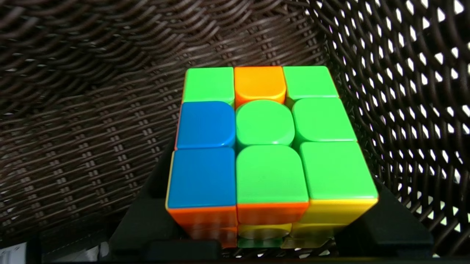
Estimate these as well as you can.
[request] depth of the cube @ (265,121)
In cm, please. Leave out the unit.
[reply] 7.7
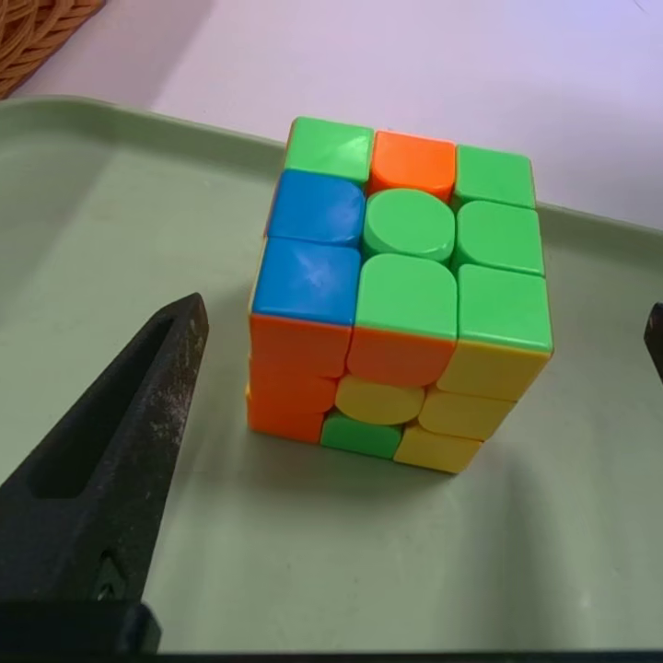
[request] depth of the multicoloured puzzle cube
In cm, please. Leave out the unit.
[reply] 10.6
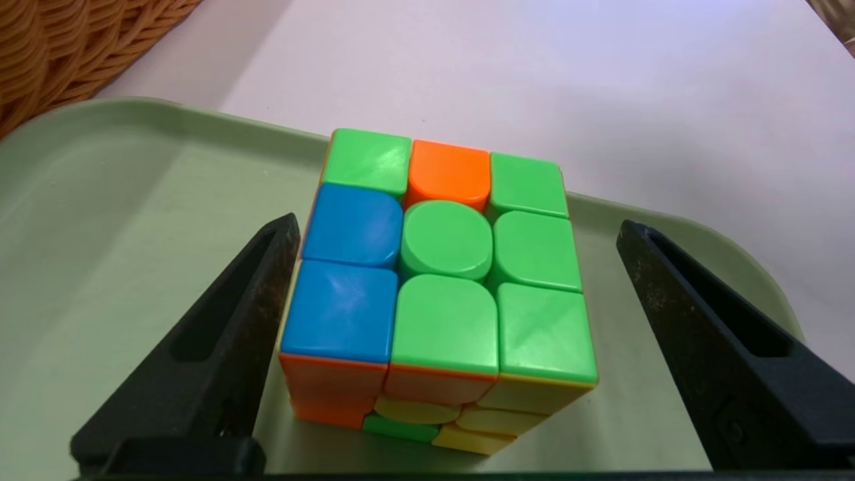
[request] depth of the multicoloured puzzle cube
In cm, please. Leave out the unit.
[reply] 7.4
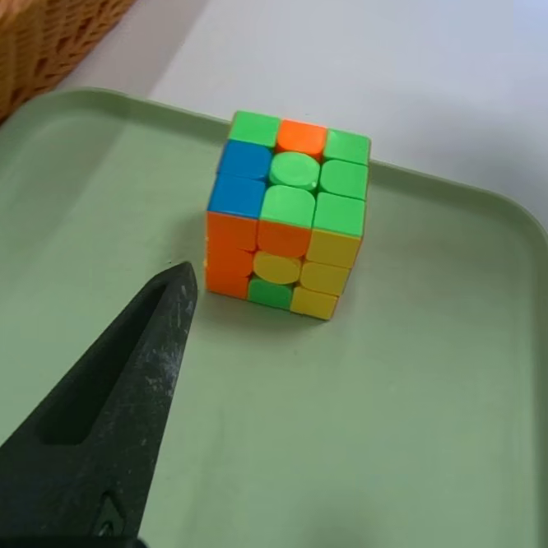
[request] depth of the green tray
In cm, please. Leave out the unit.
[reply] 20.1
